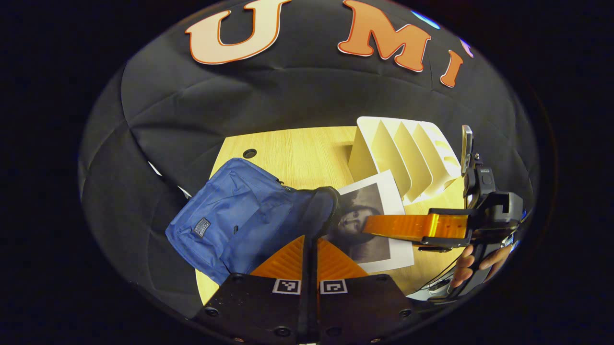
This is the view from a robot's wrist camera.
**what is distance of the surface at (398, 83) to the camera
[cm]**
around 40.2 cm

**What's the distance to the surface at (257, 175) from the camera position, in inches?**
around 14.1 in

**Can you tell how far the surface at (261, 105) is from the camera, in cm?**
around 48.8 cm

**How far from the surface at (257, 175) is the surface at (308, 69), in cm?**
around 39.3 cm

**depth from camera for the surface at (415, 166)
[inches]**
around 15.0 in

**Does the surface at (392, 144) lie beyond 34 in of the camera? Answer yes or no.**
no

